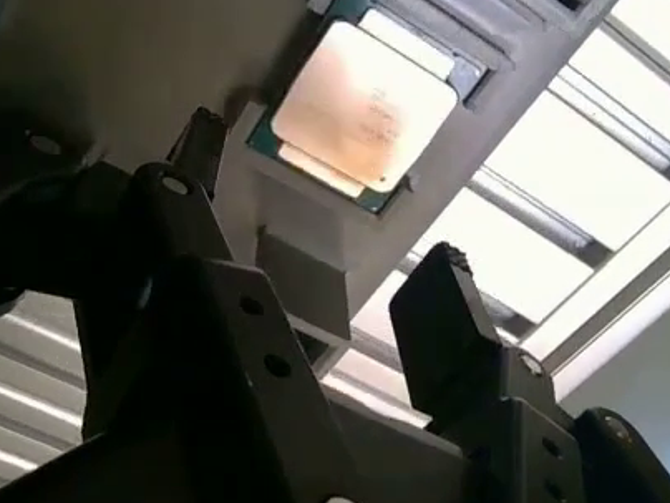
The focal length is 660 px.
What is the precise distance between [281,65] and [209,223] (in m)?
0.097

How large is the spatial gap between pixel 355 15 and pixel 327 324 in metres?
0.089

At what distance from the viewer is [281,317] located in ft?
0.284

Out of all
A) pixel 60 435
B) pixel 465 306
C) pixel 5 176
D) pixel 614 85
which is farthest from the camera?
pixel 60 435

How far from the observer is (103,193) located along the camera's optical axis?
0.366 feet

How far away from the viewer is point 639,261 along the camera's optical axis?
0.796 ft

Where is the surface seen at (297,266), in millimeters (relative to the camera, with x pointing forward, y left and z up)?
(214, 12, -5)

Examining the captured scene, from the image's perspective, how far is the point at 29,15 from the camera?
17.7 centimetres

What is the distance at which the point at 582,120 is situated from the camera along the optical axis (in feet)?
0.693

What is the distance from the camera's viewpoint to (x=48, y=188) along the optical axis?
98 millimetres

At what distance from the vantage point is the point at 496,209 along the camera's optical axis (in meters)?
0.228

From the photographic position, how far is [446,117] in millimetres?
197

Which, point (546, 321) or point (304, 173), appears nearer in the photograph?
point (304, 173)

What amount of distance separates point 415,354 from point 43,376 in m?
0.182

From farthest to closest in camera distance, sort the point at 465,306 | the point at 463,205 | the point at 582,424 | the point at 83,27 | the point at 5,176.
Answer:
the point at 463,205
the point at 83,27
the point at 465,306
the point at 582,424
the point at 5,176

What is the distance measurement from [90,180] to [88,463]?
56mm

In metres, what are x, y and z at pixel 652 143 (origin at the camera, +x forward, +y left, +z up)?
(0.217, -0.104, 0.035)

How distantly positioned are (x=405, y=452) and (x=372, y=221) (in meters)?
0.125

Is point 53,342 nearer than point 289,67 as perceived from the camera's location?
No

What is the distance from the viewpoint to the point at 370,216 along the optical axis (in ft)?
0.675

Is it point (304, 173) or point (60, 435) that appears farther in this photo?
point (60, 435)

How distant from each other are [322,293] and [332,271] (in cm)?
1.6

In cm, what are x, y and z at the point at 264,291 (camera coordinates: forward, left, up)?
(9.0, 1.0, -0.5)
